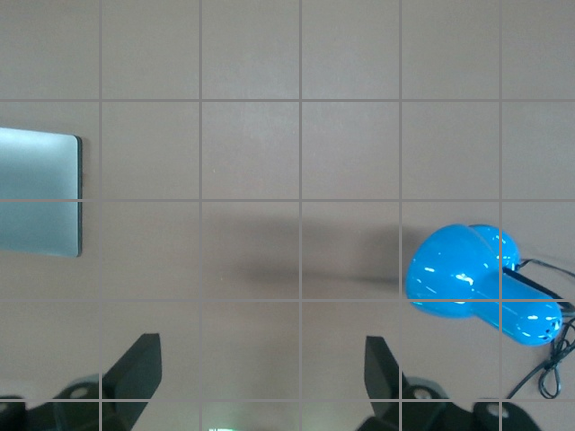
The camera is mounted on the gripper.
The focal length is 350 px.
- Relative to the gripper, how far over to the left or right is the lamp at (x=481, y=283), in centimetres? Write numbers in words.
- Twenty-one centimetres right.
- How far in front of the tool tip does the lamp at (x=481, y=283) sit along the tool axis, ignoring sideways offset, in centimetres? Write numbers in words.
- Nineteen centimetres.
